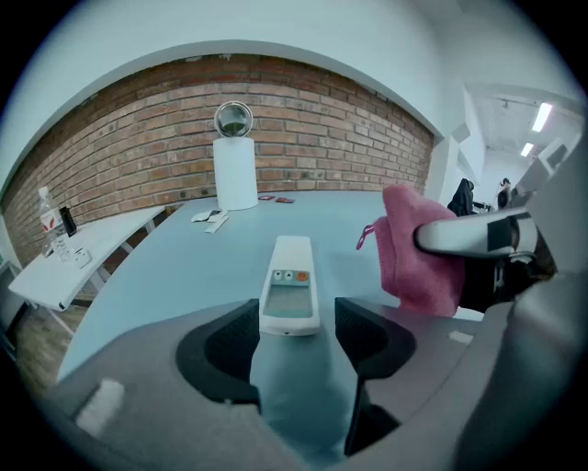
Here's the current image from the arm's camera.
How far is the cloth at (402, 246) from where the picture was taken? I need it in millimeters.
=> 100 millimeters
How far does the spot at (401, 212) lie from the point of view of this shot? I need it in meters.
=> 0.108 meters
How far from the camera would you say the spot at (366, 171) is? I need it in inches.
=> 32.4 inches
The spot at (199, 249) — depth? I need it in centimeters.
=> 21.8 centimeters
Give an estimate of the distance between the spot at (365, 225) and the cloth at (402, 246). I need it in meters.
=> 0.242 meters
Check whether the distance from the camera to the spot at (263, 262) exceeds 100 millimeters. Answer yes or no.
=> Yes
